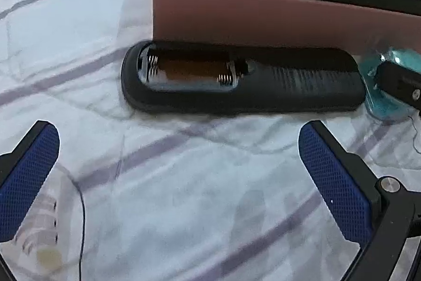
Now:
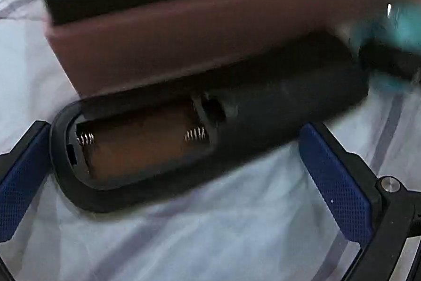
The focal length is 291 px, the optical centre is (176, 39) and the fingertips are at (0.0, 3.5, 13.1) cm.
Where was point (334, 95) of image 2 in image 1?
[333, 94]
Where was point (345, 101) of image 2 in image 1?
[341, 103]
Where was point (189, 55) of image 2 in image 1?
[237, 31]
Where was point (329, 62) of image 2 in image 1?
[336, 70]
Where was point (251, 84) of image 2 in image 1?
[273, 63]
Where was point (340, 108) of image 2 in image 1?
[336, 106]
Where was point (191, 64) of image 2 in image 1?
[236, 39]
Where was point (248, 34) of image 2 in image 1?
[282, 29]
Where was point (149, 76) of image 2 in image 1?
[205, 37]
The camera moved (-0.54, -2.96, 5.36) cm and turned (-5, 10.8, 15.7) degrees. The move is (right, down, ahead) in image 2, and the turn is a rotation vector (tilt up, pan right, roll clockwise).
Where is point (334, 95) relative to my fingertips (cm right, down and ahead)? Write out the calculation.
In image 1: (333, 94)
Lens distortion: too large to triangulate
Depth ~ 11.6 cm
Right of the camera ~ 7.1 cm
Down from the camera ~ 2.5 cm
Offset = (right, down, depth) - fingertips = (7.1, 2.5, 11.6) - (0.0, 3.5, 13.1) = (7.1, -1.0, -1.5) cm
Between the fingers? no
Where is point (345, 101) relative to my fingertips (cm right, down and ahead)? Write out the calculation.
In image 1: (341, 103)
Lens distortion: large, but it mostly cancels out here
Without the rotation = (341, 103) rotated by (5, -10.8, -15.7) degrees = (281, 37)
Disparity in x = 281 - 345 = -64 px
Pixels from centre = 281 - 176 = 105 px
Depth = (focal length * move right - pixels from centre * move ahead) / disparity = (291 * (-0.54) - 105 * 5.36) / (-64) = (-157.14 - 562.8) / (-64) = -719.94 / (-64) = 11.2 cm
Right of the camera ~ 7.6 cm
Down from the camera ~ 2.8 cm
Offset = (right, down, depth) - fingertips = (7.6, 2.8, 11.2) - (0.0, 3.5, 13.1) = (7.6, -0.7, -1.9) cm
Between the fingers? no
